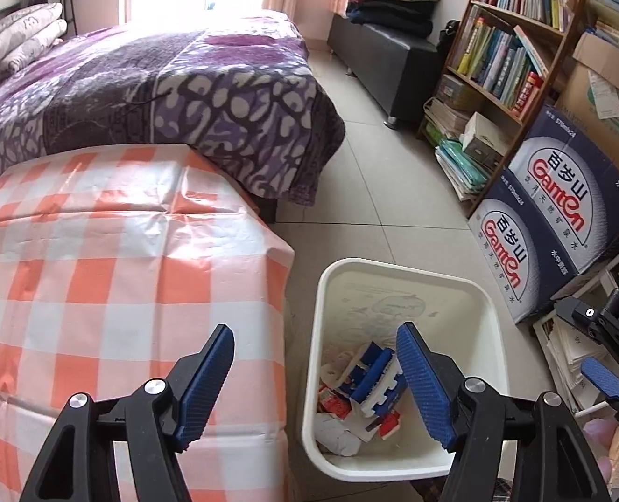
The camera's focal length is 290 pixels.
The white plastic trash bin located at [484, 303] is how far from the camera?
A) 2.5 in
B) 12.0 in
C) 5.5 in
D) 26.4 in
=> B
Please give distance of the purple bed located at [158, 88] from the white plastic trash bin located at [484, 303].
A) 23.0 in
B) 38.7 in
=> A
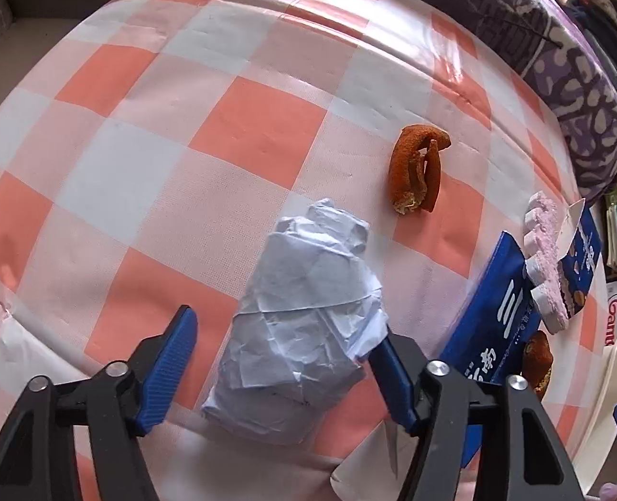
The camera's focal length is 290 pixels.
The open blue carton located at [499, 317] is how far from the camera?
A) 4.3 in
B) 12.4 in
C) 7.3 in
D) 2.5 in
=> A
Please give distance of pixel [406, 340] from the orange peel located at [416, 174].
A) 3.2 in
B) 6.5 in
C) 1.5 in
=> A
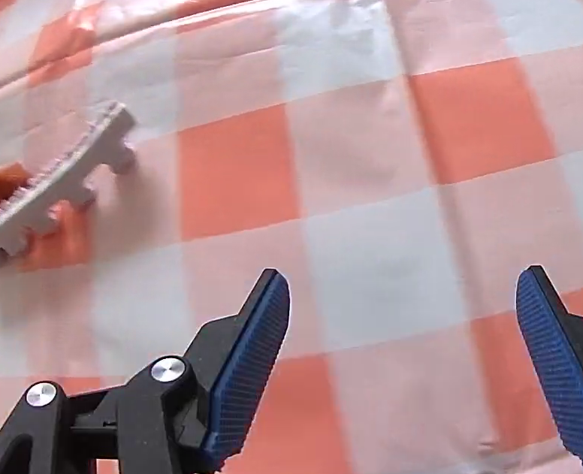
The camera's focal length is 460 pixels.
The orange-and-white checked cloth located at [458, 110] is how far from the camera?
A) 7.3 in
B) 13.6 in
=> A
Please give distance of pixel [56, 269] from the orange-and-white checked cloth located at [458, 110].
A) 8.5 in
B) 5.7 in
C) 12.6 in
=> A
